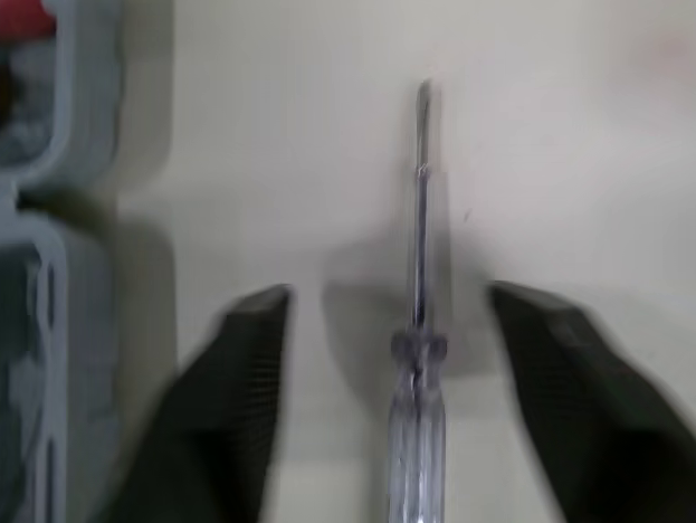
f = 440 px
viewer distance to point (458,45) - 4.3 inches
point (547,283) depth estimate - 3.9 inches
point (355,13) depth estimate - 4.5 inches
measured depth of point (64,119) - 4.4 inches
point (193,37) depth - 4.8 inches
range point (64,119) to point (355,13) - 3.1 inches
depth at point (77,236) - 4.4 inches
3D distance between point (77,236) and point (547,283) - 4.6 inches
